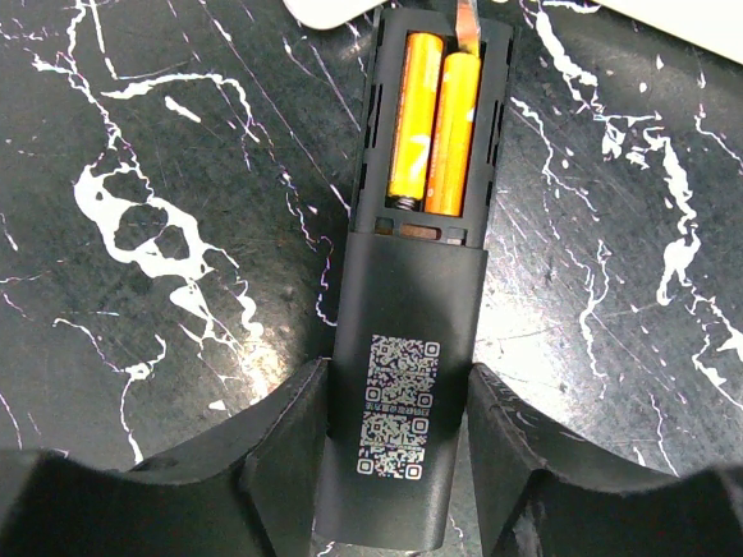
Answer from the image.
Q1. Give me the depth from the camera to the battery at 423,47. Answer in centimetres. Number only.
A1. 12.9

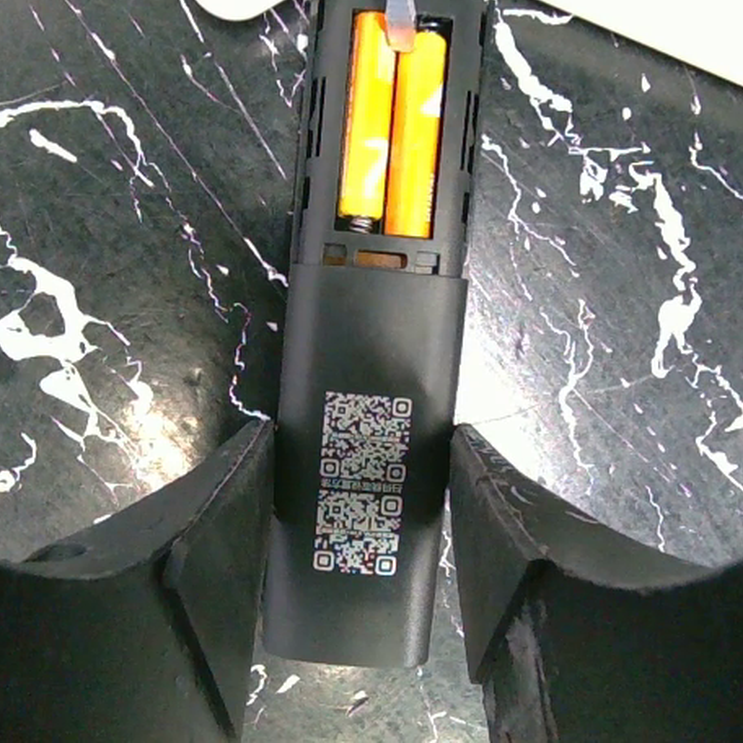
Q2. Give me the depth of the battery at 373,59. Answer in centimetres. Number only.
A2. 13.1

